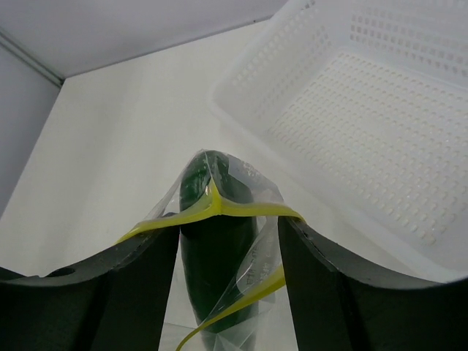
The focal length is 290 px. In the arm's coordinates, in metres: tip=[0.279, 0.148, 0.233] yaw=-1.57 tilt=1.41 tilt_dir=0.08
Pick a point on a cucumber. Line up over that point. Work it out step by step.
Cucumber: pixel (213, 256)
Spot straight below the gripper: (226, 216)
Offset right in the image ≈ -0.002 m
Offset up in the image ≈ -0.022 m
Image right, in the arm's axes = (cos(yaw), sin(yaw)) = (cos(-1.57), sin(-1.57)) = (0.001, -1.000)
Image up, in the arm's axes = (-sin(yaw), cos(yaw)) = (1.000, 0.001)
Move = offset right × image right + offset up × image up = -0.002 × (0.001, -1.000) + (-0.022) × (1.000, 0.001) = (-0.022, 0.002) m
Goal = tip + move = (0.279, 0.148) + (-0.022, 0.002) = (0.257, 0.150) m
Distance to move = √((-0.022)² + 0.002²) = 0.022 m
Lined up before the move (within 0.02 m)? 0.022 ≥ 0.02, so no
